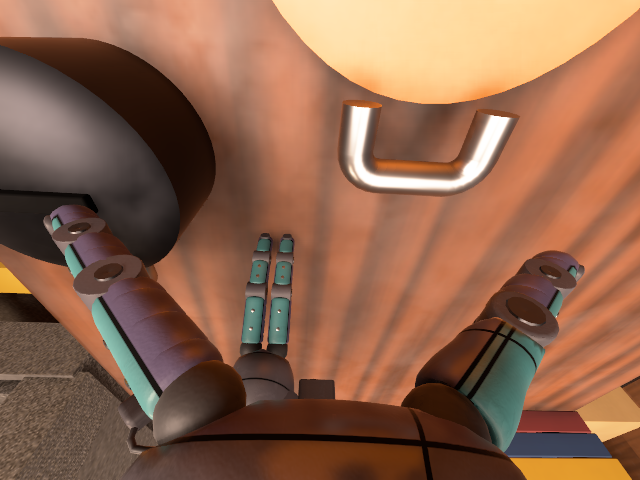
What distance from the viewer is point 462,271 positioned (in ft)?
0.67

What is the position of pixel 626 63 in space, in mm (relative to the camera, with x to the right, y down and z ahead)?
(143, -82, 119)

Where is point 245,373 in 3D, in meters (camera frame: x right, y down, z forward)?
(-0.038, 0.068, 0.129)

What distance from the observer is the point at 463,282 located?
8.29 inches

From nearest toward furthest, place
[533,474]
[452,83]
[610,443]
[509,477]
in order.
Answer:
[509,477]
[452,83]
[533,474]
[610,443]

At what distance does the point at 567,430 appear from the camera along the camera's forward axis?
37.1cm

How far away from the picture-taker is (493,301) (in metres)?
0.06

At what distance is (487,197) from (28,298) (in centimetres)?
207.1

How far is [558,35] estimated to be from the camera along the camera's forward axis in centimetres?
9.4

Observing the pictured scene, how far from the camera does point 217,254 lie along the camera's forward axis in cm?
19.0

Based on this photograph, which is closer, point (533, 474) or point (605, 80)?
point (605, 80)

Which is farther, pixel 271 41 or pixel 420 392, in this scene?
pixel 271 41

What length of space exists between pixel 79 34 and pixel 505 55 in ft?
0.58

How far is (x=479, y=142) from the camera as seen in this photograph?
0.11m

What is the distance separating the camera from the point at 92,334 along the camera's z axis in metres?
0.25

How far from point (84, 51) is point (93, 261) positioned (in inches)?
3.69

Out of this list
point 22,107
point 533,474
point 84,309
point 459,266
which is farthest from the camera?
point 533,474

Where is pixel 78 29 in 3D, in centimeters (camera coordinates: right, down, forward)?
(-10.4, -9.1, 11.0)

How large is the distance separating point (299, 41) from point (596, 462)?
592mm

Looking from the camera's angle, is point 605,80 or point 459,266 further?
point 459,266

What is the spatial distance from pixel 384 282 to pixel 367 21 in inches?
6.62

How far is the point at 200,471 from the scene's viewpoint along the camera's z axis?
2.6cm

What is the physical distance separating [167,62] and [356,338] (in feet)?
0.84
